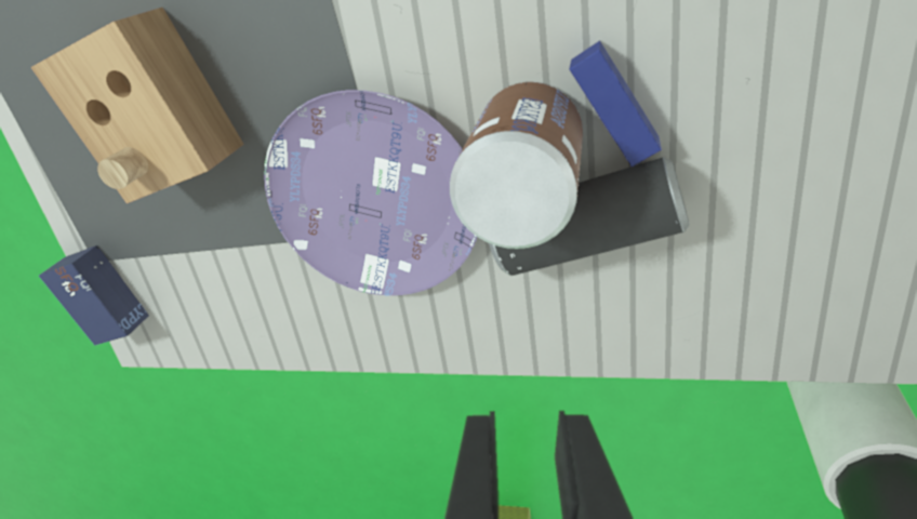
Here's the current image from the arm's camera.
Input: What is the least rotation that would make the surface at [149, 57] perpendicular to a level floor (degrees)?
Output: about 0 deg
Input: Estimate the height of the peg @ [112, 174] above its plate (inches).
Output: about 1 inch
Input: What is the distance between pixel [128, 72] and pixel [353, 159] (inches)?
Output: about 6 inches
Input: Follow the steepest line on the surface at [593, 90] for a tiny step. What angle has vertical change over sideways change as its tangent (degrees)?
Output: about 0 deg
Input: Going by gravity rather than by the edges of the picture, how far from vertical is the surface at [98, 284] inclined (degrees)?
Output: about 0 deg
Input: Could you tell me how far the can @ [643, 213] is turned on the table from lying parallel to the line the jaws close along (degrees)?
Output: about 22 deg
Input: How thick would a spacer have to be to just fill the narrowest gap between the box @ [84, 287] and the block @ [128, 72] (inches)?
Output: about 5 inches
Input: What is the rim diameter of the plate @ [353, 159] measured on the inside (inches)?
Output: about 7 inches
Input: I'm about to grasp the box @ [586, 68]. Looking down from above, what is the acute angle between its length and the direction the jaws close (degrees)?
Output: about 54 deg
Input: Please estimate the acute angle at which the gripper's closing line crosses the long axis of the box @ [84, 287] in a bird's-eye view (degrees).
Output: about 68 deg
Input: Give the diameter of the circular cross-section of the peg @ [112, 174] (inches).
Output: about 1 inch
